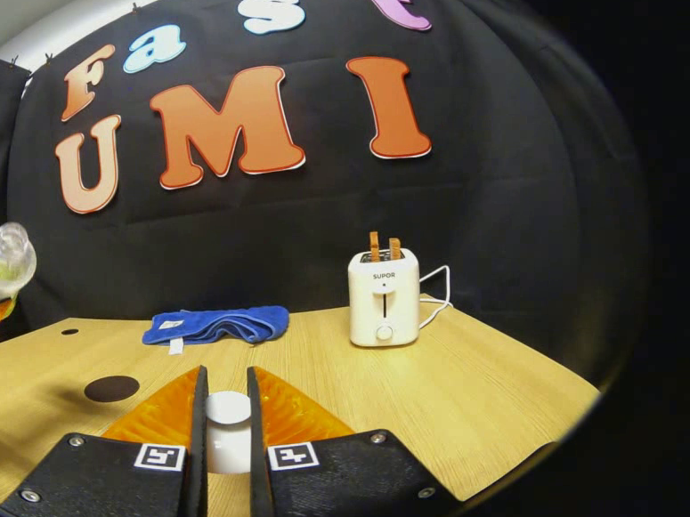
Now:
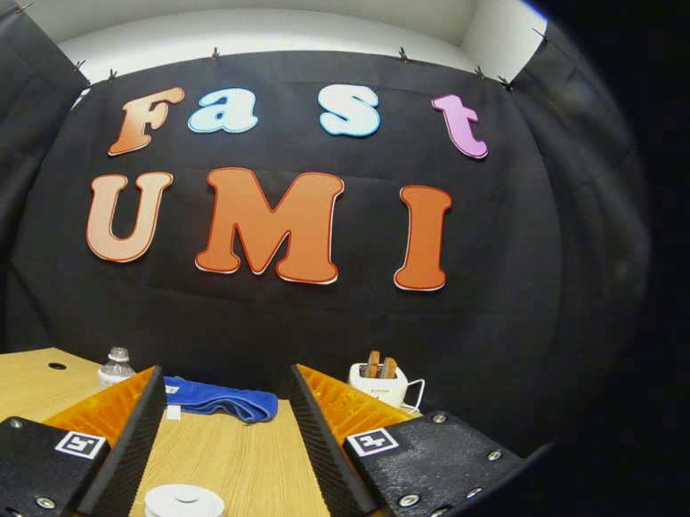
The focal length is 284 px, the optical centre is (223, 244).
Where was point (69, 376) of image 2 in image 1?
[83, 336]
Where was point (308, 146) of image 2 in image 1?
[239, 49]
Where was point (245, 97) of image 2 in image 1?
[169, 30]
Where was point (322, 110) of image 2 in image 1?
[245, 18]
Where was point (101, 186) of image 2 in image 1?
[63, 150]
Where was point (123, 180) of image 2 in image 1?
[79, 137]
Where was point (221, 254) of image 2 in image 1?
[182, 169]
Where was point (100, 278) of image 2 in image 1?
[87, 233]
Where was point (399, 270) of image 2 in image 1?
[373, 140]
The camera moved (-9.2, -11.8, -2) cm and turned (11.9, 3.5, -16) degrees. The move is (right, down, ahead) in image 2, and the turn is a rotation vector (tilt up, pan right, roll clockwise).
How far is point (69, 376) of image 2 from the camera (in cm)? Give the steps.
In image 1: (83, 336)
Lens distortion: too large to triangulate
Depth by eye ≈ 62.0 cm
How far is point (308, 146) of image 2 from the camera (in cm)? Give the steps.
In image 1: (239, 49)
Lens distortion: too large to triangulate
Depth by eye ≈ 74.6 cm
